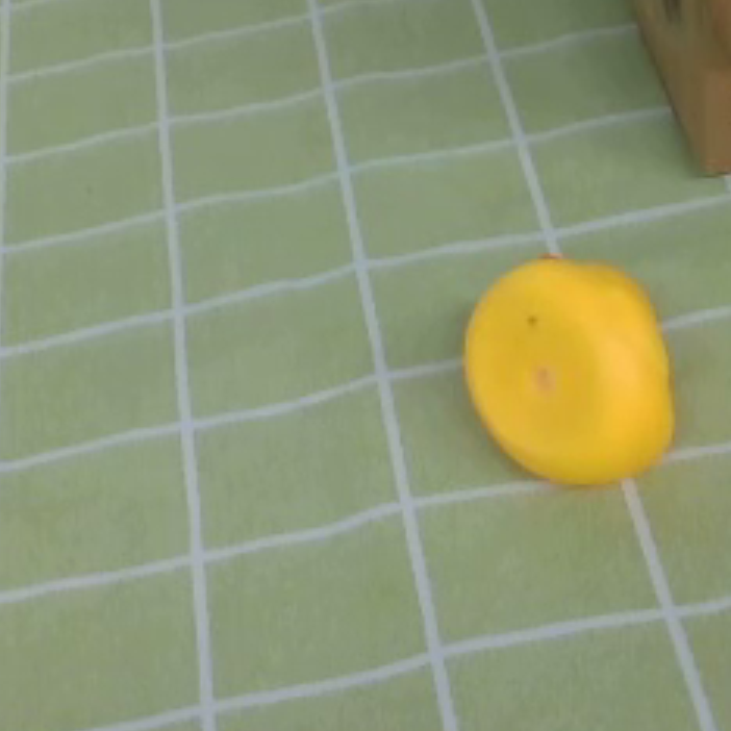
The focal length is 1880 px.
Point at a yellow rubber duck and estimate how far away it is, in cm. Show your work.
Location: (570, 360)
Opposite edges: (552, 257), (582, 483)
Size in the image = sqrt((582 - 552)**2 + (483 - 257)**2) = 228 px
Physical size ~ 5.3 cm
Distance from the camera = focal length * physical size / size in the image = 1880 * 5.3 / 228 = 43.7 cm
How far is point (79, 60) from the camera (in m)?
0.603
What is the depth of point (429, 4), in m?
0.589
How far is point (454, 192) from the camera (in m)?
0.515
